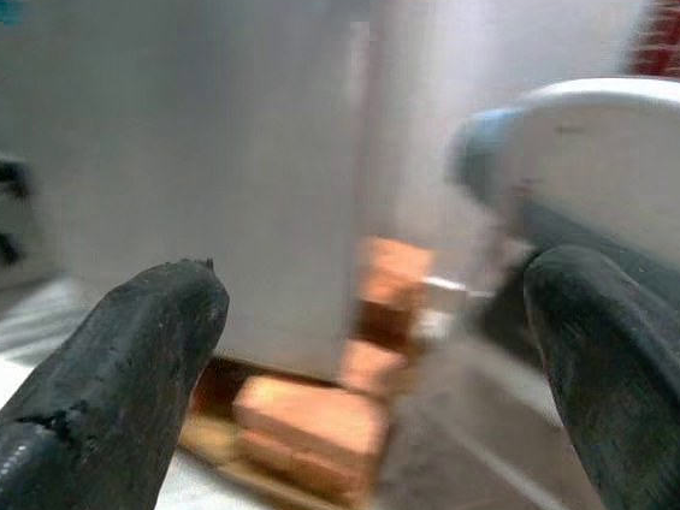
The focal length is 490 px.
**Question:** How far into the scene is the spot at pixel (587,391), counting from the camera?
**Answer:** about 77 millimeters

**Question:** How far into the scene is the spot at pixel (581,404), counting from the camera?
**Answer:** about 79 millimeters

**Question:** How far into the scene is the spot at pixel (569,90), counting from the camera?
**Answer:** about 355 millimeters

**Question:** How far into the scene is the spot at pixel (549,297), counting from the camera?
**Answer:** about 88 millimeters

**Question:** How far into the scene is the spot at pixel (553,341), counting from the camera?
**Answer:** about 88 millimeters

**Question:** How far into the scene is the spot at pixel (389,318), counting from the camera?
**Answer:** about 912 millimeters

